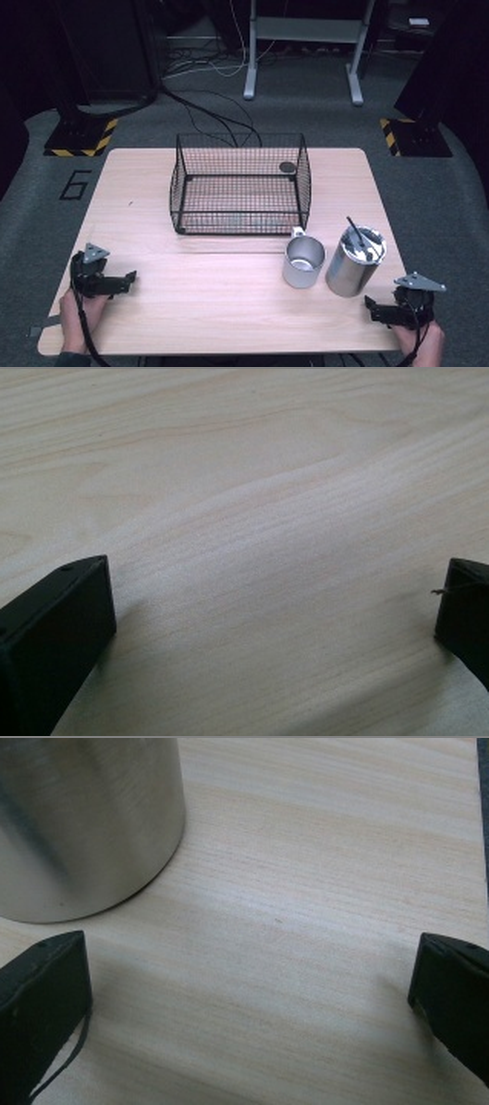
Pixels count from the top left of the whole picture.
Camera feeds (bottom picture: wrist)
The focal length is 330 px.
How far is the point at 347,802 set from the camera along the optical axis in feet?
0.470

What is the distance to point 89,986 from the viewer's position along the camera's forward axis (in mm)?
85

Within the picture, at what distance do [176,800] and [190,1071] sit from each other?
8.6 centimetres

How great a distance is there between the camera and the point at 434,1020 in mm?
83

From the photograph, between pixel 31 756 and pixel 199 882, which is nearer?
pixel 31 756

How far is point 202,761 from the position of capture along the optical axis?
15.1 centimetres

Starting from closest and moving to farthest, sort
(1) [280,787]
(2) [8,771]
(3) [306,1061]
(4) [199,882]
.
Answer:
(2) [8,771] → (3) [306,1061] → (4) [199,882] → (1) [280,787]

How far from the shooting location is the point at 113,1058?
0.092 meters

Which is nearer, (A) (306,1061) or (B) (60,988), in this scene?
(B) (60,988)

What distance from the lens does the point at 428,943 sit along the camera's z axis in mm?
83

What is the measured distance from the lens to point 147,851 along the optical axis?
10.5cm

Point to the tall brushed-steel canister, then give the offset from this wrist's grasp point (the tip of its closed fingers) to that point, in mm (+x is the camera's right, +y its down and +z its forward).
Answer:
[41, 822], offset (-47, -32, -39)

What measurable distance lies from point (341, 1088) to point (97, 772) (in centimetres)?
10.2

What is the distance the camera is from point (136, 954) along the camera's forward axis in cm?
10.7

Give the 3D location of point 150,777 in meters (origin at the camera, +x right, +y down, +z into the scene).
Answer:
(-0.026, -0.040, 0.089)

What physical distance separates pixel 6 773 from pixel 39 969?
3.9 cm

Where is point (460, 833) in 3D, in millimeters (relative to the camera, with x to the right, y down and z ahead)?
(86, -35, 139)

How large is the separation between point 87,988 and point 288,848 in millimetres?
87
